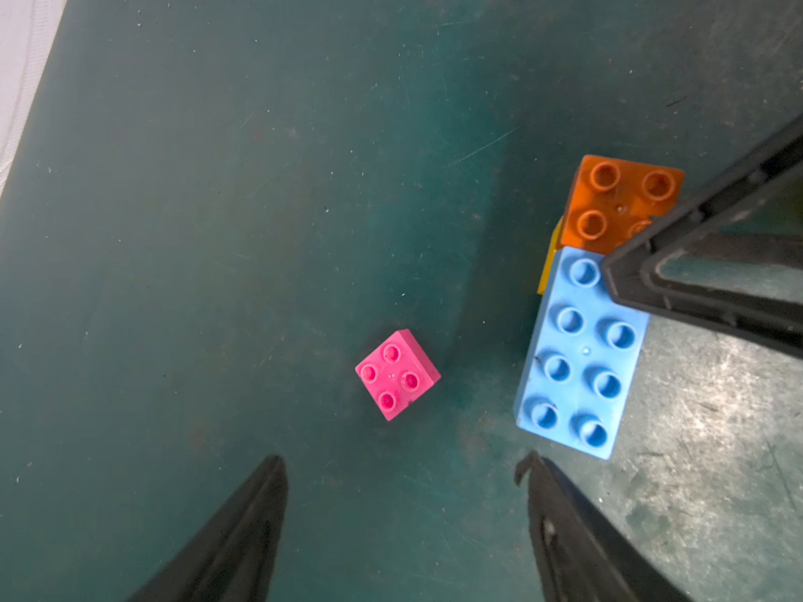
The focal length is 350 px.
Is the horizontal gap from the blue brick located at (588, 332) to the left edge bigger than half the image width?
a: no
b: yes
b: yes
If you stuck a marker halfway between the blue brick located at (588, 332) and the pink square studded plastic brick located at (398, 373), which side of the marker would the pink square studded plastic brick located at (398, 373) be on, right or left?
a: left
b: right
a: left
